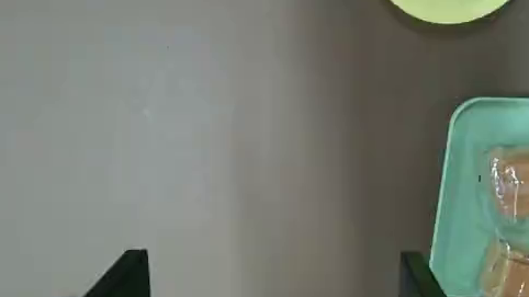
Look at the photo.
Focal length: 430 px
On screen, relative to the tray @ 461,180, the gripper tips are lower.
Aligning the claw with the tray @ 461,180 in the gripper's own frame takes 19.9 centimeters to the right and 6.8 centimeters down.
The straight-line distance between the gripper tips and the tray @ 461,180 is 41.3 centimeters.
